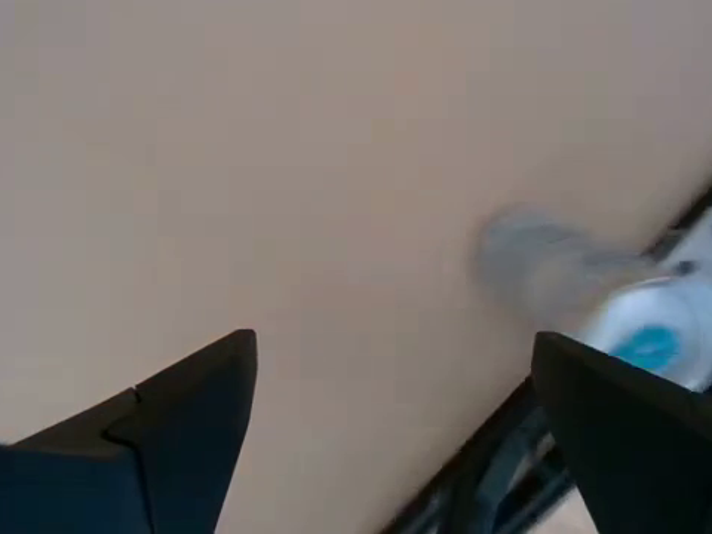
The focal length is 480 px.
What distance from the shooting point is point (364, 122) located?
0.256 m

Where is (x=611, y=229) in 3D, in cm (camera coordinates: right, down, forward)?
(14.8, -2.2, 27.7)

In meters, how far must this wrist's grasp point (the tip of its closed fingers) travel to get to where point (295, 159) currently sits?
0.174

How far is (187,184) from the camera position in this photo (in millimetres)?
261

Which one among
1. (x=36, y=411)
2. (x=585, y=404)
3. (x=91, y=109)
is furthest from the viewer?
(x=36, y=411)

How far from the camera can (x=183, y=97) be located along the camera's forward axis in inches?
9.80

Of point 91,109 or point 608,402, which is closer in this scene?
point 608,402

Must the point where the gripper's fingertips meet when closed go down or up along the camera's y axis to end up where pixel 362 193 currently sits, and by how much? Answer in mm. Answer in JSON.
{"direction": "up", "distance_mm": 59}

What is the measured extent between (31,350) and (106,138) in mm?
134

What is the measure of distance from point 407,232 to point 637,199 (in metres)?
0.133

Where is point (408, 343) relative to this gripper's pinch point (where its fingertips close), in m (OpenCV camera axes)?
(0.022, 0.027, 0.181)

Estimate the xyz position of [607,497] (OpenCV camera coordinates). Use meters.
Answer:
(0.042, 0.039, 0.080)

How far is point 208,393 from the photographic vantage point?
0.078 meters

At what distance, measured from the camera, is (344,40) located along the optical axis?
245mm

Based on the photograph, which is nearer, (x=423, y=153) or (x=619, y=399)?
(x=619, y=399)

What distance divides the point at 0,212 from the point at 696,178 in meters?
0.389

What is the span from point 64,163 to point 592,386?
27.2 cm

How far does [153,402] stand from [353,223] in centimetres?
20.8

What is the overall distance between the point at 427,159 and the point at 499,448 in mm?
177

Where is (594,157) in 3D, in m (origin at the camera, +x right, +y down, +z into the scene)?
(0.132, -0.061, 0.267)

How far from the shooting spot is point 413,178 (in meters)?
0.265

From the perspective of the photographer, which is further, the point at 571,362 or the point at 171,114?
the point at 171,114

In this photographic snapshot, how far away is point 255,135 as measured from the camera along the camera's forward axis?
10.06 inches

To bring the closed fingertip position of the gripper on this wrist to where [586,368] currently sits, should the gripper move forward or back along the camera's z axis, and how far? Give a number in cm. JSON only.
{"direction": "back", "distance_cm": 2.4}

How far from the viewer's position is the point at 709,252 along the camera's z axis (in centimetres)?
27.1

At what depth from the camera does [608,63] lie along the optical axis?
9.99 inches

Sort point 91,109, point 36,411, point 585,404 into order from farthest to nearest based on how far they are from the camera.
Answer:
1. point 36,411
2. point 91,109
3. point 585,404
